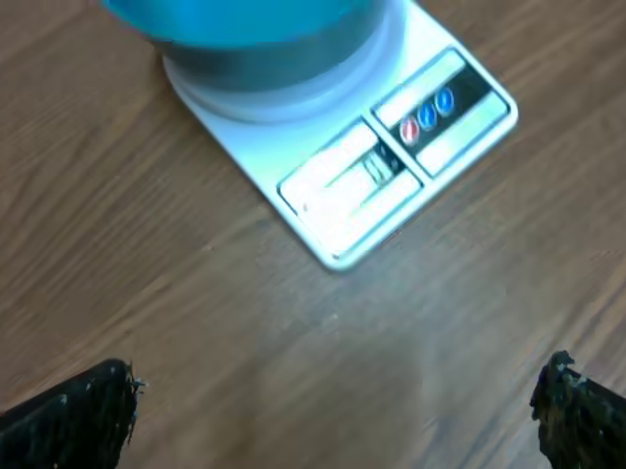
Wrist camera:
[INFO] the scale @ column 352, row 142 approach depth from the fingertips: 0.176 m
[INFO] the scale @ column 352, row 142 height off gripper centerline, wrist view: up 0.012 m
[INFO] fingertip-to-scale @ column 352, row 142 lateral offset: right 0.007 m
